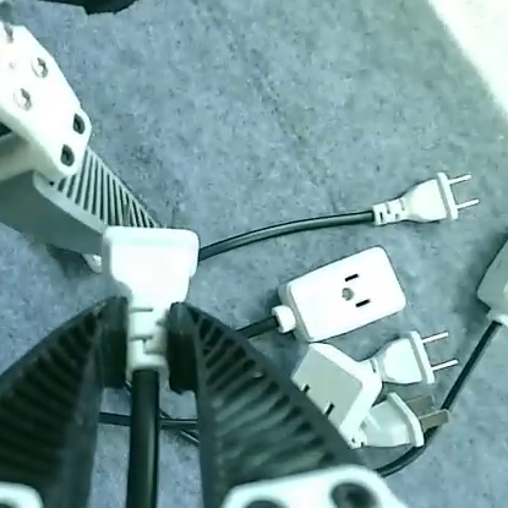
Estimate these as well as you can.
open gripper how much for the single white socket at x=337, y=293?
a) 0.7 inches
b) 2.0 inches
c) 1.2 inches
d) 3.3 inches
c
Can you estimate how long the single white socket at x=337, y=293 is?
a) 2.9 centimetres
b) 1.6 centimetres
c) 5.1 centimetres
c
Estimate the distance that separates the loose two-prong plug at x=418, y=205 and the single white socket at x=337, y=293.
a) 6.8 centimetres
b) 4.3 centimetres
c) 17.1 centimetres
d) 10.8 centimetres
a
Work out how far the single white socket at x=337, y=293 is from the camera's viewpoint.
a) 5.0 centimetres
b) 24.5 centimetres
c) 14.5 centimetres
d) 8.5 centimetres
b
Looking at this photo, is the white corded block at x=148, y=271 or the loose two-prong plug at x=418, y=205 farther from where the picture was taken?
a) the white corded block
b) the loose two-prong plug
b
